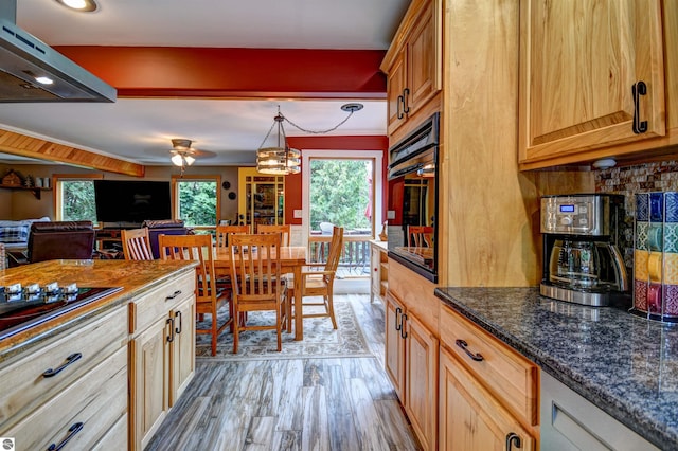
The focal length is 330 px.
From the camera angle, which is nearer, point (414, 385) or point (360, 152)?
point (414, 385)

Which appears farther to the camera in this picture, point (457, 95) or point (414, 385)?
point (414, 385)

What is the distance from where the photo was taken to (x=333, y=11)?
1938 millimetres

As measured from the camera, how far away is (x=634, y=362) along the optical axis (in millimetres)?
719

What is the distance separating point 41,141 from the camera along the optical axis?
16.7ft

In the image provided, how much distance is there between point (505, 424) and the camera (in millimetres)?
886

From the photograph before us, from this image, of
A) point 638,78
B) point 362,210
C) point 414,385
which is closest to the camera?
point 638,78

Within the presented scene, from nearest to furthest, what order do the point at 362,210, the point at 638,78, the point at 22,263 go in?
the point at 638,78 → the point at 22,263 → the point at 362,210

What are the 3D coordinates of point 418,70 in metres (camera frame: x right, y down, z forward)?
(0.40, -0.78, 1.63)

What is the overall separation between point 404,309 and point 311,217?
3.64 m

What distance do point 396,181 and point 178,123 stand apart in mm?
3621

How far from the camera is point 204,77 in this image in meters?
2.40

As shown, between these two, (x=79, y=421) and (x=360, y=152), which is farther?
(x=360, y=152)

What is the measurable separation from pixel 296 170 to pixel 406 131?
209cm

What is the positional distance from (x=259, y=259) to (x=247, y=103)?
5.98ft

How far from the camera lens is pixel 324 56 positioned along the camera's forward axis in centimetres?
242

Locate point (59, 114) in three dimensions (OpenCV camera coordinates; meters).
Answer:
(-3.45, -1.37, 4.03)

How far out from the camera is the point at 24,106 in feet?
12.1

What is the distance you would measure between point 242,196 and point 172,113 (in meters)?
3.06

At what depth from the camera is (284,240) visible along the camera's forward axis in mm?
4309

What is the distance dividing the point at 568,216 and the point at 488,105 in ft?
1.82

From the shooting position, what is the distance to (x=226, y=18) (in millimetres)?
2021

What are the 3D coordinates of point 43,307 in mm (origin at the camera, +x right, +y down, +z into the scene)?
(-982, 273, 1084)
